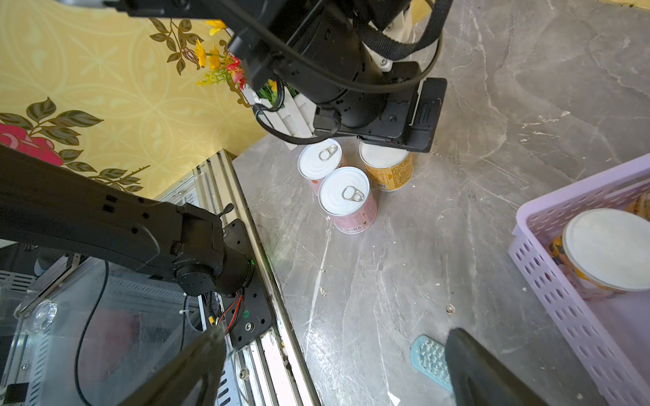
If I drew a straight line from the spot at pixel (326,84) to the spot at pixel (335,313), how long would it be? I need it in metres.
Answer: Looks like 0.268 m.
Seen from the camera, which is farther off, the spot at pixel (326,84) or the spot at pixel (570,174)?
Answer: The spot at pixel (570,174) lies farther out.
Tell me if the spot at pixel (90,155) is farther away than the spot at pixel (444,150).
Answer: yes
